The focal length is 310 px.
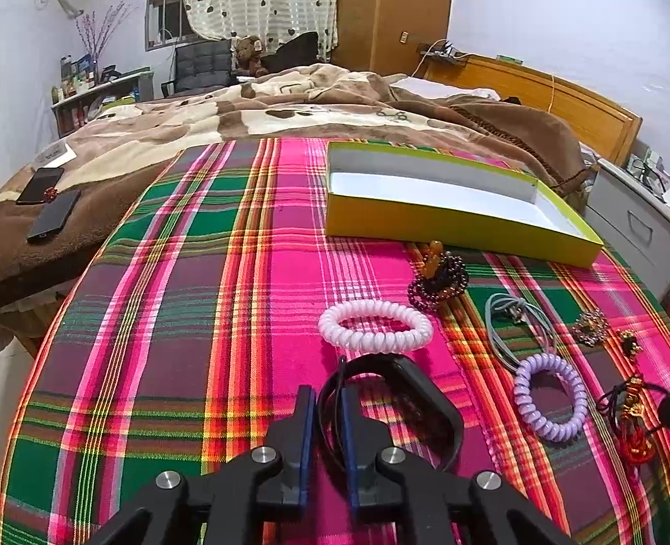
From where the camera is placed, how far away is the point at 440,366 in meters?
0.149

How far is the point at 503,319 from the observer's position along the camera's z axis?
180 millimetres

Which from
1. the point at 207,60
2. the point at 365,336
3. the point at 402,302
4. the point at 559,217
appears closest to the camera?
the point at 365,336

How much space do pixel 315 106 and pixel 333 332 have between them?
1021 mm

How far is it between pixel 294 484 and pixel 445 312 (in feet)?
0.464

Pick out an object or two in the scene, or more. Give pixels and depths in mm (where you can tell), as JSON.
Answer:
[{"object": "plaid tablecloth", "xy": [181, 313], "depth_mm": 161}, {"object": "black band", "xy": [414, 390]}, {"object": "bed", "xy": [313, 111], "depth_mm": 836}, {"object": "wardrobe", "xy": [395, 10]}]

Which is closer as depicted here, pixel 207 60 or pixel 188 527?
pixel 188 527

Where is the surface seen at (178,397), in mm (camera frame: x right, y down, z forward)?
(-73, 55, 121)

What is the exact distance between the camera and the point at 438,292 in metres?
0.182

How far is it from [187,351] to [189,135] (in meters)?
0.677

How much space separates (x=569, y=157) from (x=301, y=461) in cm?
104.5

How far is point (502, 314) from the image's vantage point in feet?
0.601

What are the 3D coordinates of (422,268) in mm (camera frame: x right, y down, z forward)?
(54, -3, 189)

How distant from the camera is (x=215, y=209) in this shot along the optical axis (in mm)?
254

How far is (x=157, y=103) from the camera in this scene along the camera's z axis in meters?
1.166

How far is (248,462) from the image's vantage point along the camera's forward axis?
0.226ft

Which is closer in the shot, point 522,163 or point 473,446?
point 473,446

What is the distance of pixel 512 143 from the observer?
81.3 cm
